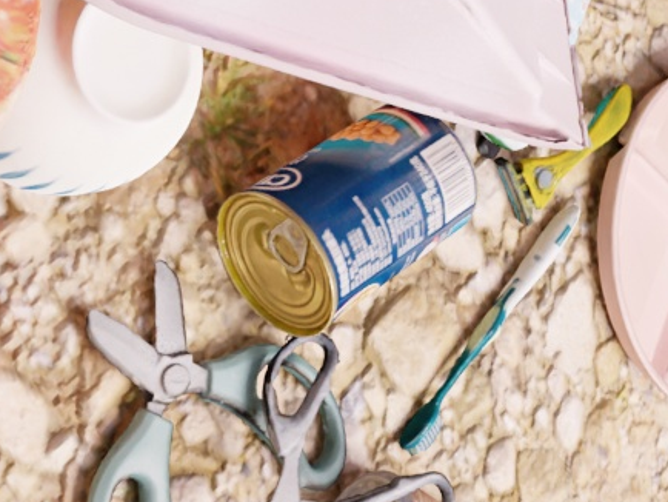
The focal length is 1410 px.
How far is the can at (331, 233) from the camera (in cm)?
68.1
